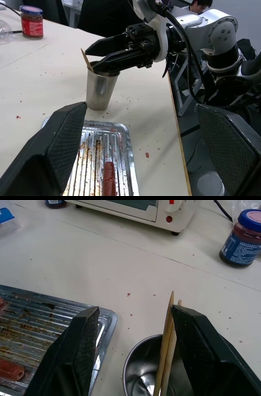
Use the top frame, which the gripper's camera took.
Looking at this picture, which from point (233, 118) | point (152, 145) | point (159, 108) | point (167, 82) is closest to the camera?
point (233, 118)

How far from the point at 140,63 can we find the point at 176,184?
19.3 centimetres

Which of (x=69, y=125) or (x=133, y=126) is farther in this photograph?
(x=133, y=126)

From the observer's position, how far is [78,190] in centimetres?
19.3

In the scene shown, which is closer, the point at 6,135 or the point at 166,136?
the point at 6,135

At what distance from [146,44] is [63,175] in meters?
0.195

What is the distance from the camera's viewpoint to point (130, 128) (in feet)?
1.011

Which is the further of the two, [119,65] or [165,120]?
[165,120]

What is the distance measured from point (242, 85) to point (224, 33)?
0.363 ft

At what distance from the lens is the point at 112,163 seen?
8.98 inches

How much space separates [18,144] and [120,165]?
0.471 feet

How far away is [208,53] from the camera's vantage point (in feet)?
0.967

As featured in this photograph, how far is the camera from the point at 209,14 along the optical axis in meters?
0.262

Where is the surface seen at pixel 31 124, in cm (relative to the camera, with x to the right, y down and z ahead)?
(-15.2, 4.1, 25.2)

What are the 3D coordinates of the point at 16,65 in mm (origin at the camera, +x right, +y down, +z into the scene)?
(-257, -76, 369)

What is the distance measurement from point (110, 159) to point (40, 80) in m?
0.234

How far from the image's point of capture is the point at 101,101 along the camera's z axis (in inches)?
12.10

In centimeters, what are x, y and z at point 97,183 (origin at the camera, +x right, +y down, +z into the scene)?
(-3.9, 10.9, 20.7)

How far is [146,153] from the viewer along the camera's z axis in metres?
0.273

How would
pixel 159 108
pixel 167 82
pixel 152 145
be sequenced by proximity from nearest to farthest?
pixel 152 145, pixel 159 108, pixel 167 82

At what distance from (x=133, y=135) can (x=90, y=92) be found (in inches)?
4.38

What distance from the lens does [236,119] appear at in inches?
2.80

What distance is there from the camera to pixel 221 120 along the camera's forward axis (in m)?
0.075
